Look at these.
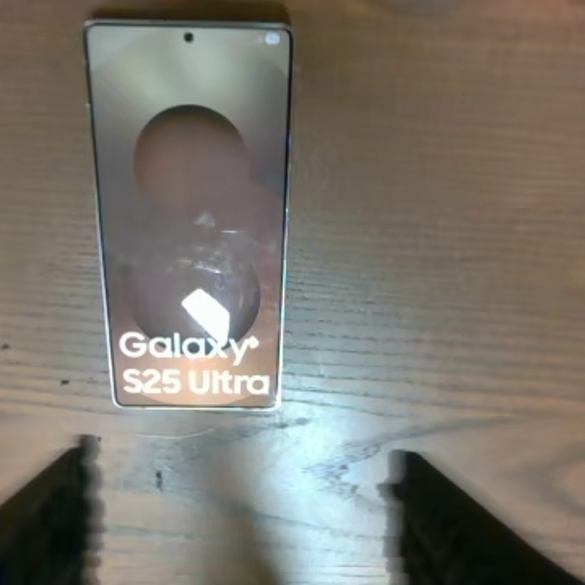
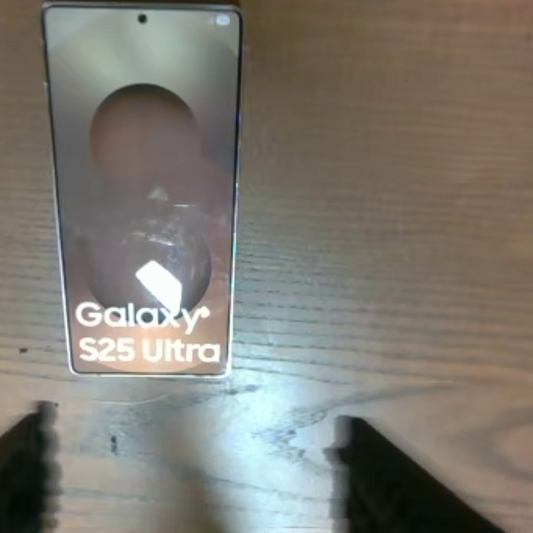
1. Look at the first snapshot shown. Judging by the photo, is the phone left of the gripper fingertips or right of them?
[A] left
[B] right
A
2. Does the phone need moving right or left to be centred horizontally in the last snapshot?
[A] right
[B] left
A
